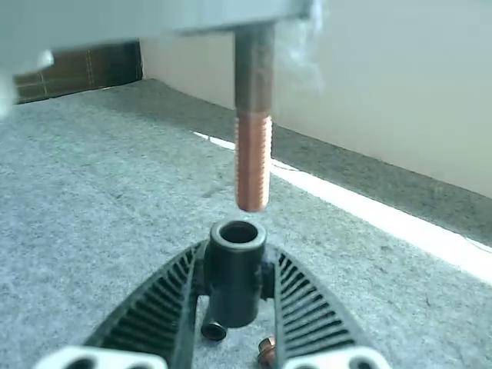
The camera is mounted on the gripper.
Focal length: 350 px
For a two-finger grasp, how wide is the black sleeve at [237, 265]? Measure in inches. about 0.7in
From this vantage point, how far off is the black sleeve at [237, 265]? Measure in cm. about 10.9cm
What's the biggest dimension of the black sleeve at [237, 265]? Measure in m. about 0.038m
